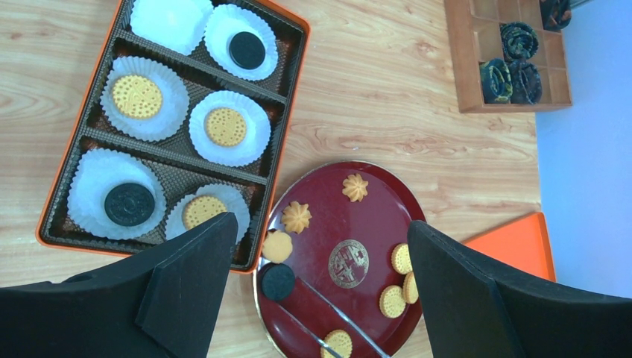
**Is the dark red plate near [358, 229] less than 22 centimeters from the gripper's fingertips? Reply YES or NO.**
NO.

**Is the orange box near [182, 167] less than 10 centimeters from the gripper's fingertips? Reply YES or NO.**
NO.

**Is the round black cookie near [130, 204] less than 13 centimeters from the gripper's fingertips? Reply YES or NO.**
NO.

